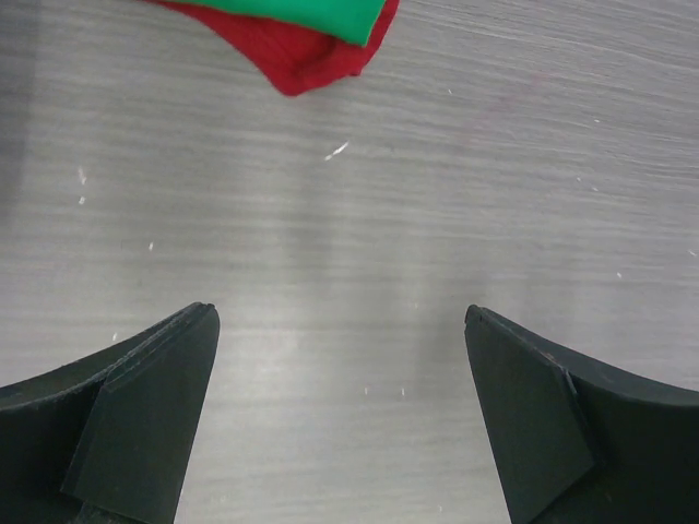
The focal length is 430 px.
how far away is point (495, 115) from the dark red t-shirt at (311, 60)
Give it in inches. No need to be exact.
approx. 7 in
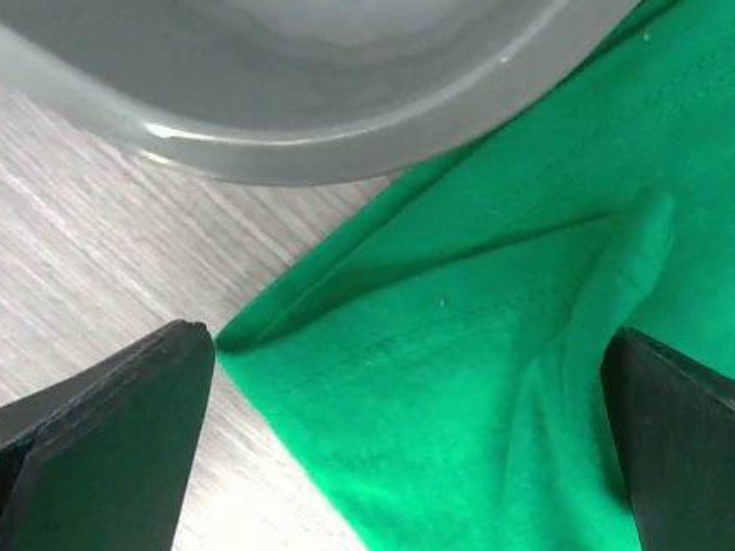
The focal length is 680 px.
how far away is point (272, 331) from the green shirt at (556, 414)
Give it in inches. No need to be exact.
approx. 3 in
